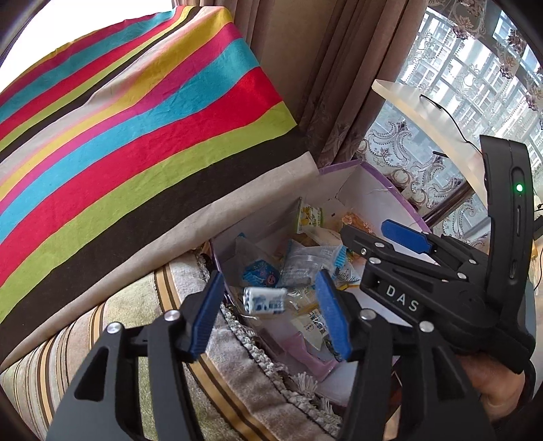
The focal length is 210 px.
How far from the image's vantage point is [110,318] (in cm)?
10.6

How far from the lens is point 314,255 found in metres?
0.253

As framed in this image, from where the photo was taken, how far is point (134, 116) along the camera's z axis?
244mm

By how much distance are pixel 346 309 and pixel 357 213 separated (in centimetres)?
36.0

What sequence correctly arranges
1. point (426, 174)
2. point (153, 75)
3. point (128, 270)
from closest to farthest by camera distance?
1. point (128, 270)
2. point (153, 75)
3. point (426, 174)

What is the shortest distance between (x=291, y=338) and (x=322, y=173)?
0.806 ft

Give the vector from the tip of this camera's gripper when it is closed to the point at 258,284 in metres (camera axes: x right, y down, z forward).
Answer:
(-0.014, 0.038, 0.110)

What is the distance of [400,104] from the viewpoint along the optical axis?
0.259 m

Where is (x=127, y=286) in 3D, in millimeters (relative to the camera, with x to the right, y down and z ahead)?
(-124, 55, 144)

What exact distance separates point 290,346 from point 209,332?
0.220m

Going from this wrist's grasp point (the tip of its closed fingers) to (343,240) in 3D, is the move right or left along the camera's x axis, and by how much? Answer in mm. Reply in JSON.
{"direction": "right", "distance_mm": 61}

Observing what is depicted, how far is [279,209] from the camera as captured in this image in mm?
303

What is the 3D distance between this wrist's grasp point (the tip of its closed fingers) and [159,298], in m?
0.085

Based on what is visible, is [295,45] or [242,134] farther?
[295,45]

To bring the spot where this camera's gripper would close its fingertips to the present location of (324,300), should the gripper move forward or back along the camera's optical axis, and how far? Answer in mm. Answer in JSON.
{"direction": "back", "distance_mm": 33}

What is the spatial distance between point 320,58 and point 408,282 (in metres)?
0.876

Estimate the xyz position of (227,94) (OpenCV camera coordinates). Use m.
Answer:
(-0.066, -0.195, 0.268)

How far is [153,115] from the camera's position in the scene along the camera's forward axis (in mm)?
250

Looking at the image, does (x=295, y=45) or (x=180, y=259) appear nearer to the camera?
(x=180, y=259)

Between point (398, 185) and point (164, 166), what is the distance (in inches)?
46.26

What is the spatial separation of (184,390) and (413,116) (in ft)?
1.320

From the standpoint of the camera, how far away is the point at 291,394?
109mm

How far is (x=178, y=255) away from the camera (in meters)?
0.174

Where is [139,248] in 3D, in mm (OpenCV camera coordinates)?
(-116, 22, 159)

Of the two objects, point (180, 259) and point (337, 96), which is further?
point (337, 96)

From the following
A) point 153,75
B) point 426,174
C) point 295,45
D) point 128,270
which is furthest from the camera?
point 426,174

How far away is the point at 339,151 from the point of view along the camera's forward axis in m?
0.801
